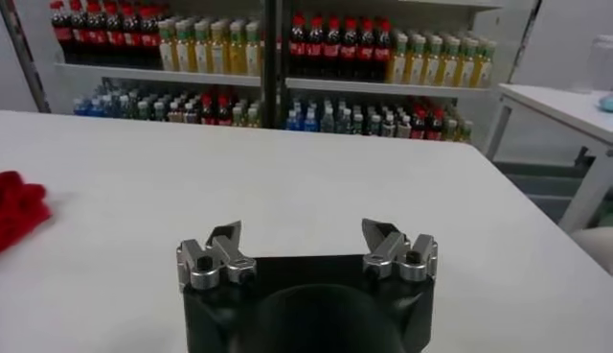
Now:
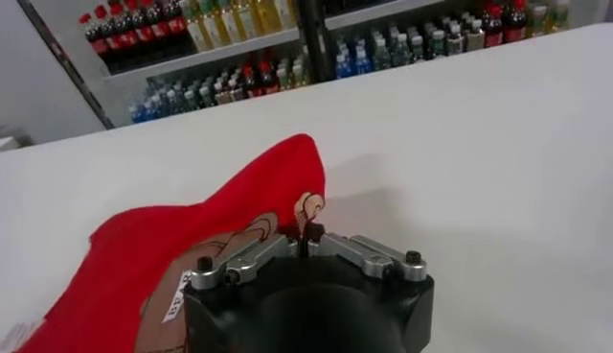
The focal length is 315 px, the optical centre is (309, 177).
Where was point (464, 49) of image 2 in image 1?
[393, 135]
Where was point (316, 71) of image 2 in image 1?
[269, 118]
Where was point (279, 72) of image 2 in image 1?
[235, 109]
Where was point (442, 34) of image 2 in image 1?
[378, 118]
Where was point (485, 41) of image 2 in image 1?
[410, 133]
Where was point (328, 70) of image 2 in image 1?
[279, 120]
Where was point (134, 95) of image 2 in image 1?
[84, 89]
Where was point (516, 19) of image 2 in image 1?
[435, 124]
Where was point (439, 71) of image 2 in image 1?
[349, 145]
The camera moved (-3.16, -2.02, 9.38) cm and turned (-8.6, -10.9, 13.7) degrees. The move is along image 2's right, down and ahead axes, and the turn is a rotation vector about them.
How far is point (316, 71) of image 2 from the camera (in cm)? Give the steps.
Same point in image 1: (269, 118)
Lens distortion: small
Without the rotation = (269, 118) rotated by (8.6, 10.9, -13.7) degrees = (309, 73)
Disparity in x = 309 − 316 = -7 px, too small to triangulate
Depth ≈ 119.2 cm
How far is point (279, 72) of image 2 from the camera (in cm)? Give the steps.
Same point in image 1: (235, 109)
Lens distortion: small
Without the rotation = (235, 109) rotated by (8.6, 10.9, -13.7) degrees = (274, 74)
Disparity in x = 274 − 279 = -5 px, too small to triangulate
Depth ≈ 130.2 cm
